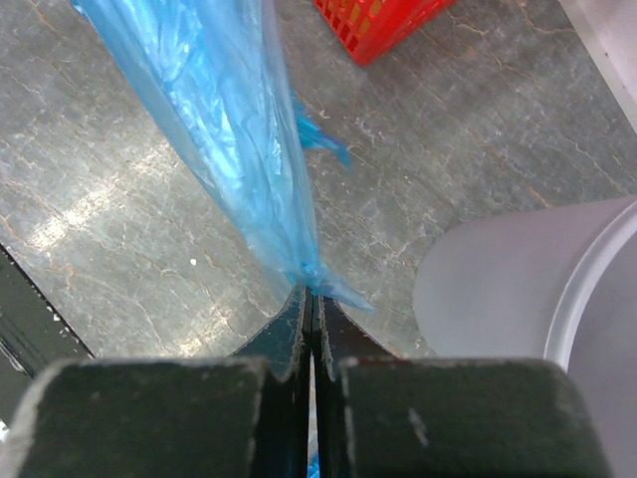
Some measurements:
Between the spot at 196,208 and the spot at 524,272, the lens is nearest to the spot at 524,272.
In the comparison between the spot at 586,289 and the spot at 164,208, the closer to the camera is the spot at 586,289.
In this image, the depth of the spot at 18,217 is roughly 417mm.
